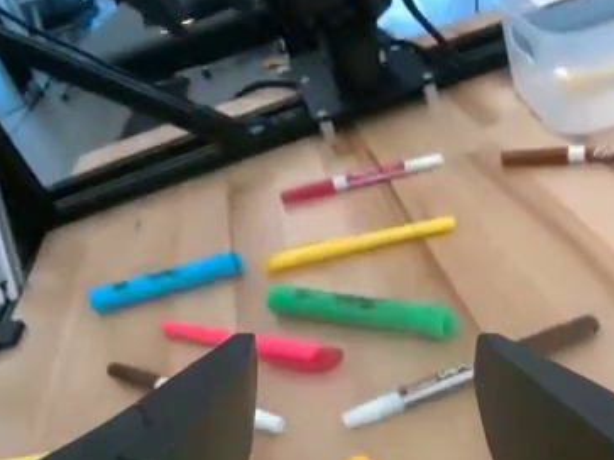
Along the tool axis, the green marker at x=362, y=310 sits beyond the tool tip by 19.3 cm.
The Euclidean distance from the gripper fingertips to the pink marker at x=293, y=354 is 20.8 cm.
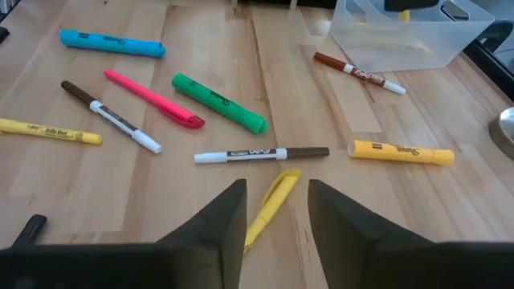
Along the tool axis, the loose yellow marker at x=271, y=203 sits beyond the tool tip by 9.6 cm.
